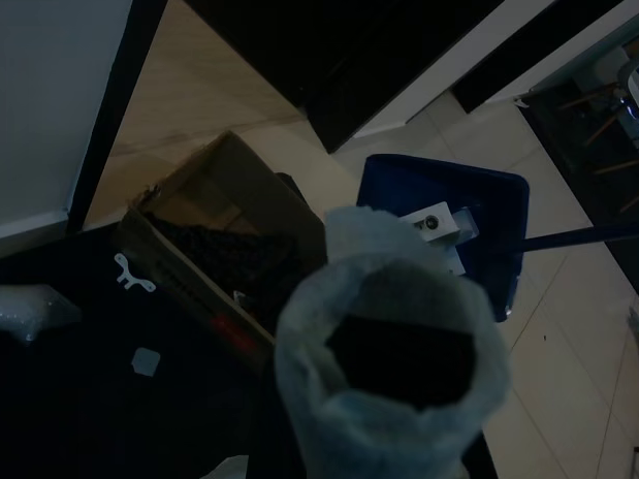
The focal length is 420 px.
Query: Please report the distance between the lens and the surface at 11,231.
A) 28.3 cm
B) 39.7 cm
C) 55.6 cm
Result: C)
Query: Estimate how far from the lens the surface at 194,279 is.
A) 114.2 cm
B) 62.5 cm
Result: B)
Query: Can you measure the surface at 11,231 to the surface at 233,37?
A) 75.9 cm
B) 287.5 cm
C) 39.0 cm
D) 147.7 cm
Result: A)
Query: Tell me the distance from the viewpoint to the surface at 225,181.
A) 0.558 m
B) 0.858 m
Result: B)
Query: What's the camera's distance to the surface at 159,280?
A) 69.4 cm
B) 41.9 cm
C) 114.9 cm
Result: A)
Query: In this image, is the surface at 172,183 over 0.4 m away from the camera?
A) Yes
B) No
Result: A)
